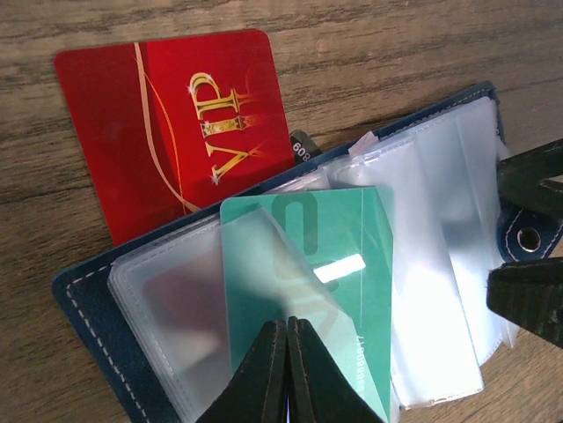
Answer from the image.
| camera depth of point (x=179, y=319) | 8.9 cm |
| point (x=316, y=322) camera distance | 10.5 cm |
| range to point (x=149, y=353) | 8.8 cm |
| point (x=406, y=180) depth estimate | 11.1 cm |
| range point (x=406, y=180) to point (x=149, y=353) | 9.1 cm |
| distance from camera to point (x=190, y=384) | 9.2 cm |
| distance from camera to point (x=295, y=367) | 6.8 cm |
